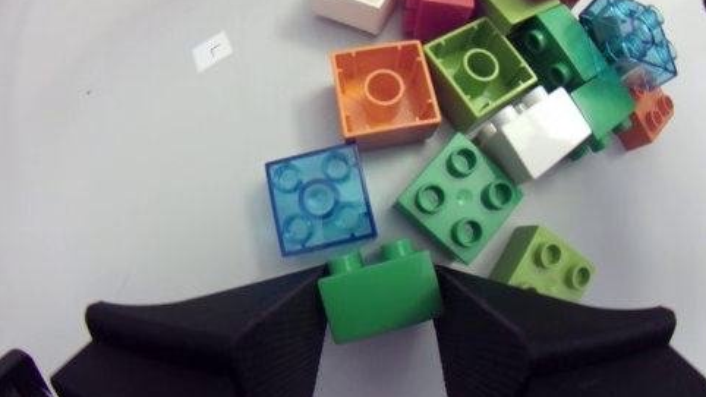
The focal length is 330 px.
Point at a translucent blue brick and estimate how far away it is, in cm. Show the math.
Location: (317, 198)
Edges: (272, 211), (367, 188)
Size in pixels = sqrt((367 - 272)^2 + (211 - 188)^2) = 98 px
Physical size ≈ 3.1 cm
Distance from the camera = focal length * physical size / size in pixels = 330 * 3.1 / 98 = 10.4 cm
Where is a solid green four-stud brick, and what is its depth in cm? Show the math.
Location: (460, 197)
Edges: (426, 167), (496, 231)
Size in pixels = sqrt((496 - 426)^2 + (231 - 167)^2) = 95 px
Physical size ≈ 3.1 cm
Distance from the camera = focal length * physical size / size in pixels = 330 * 3.1 / 95 = 10.8 cm
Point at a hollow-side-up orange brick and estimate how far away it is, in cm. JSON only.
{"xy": [383, 90], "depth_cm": 11.2}
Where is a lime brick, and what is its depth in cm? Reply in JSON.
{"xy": [544, 262], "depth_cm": 9.9}
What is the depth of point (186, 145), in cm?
12.3
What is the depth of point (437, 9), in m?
0.106
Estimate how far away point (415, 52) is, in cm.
10.9
